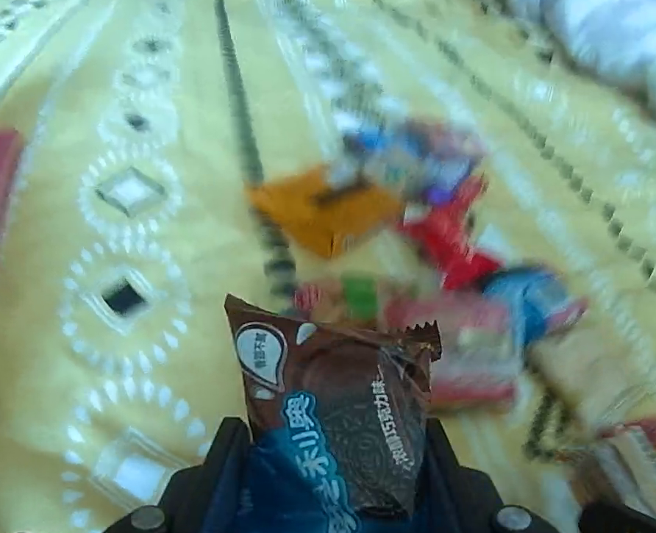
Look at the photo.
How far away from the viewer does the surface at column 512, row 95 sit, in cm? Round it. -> 55 cm
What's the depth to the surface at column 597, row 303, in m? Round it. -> 0.30 m
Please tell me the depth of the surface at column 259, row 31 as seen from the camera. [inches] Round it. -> 22 in
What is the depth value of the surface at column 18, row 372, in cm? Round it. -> 18 cm
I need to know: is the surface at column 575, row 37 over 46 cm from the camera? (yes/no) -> Yes
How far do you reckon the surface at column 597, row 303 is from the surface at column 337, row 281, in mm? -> 203 mm
